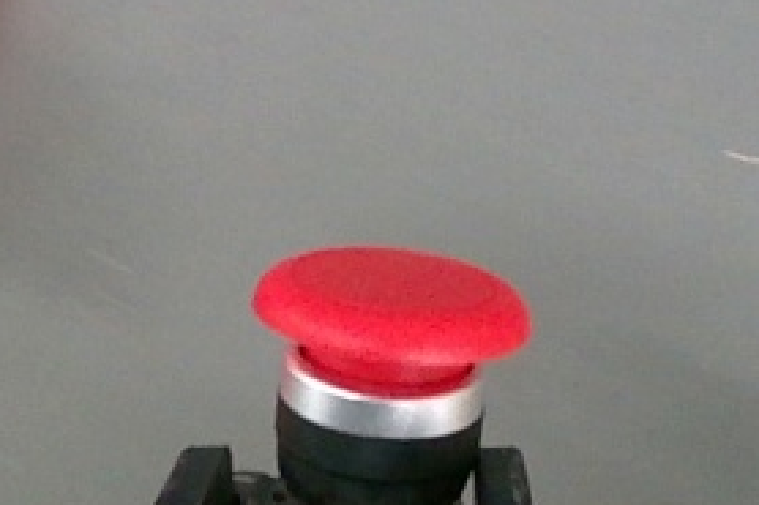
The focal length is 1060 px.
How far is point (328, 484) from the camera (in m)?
0.14
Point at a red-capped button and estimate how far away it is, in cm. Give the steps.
Pixel: (391, 320)
Edges: (256, 314), (531, 332)
Span in the image = sqrt((531 - 256)^2 + (332 - 314)^2) = 276 px
Actual span: about 3.8 cm
Depth = focal length * actual span / span in the image = 1060 * 3.8 / 276 = 14.6 cm
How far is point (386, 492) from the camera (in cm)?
14.2
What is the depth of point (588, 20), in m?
0.32
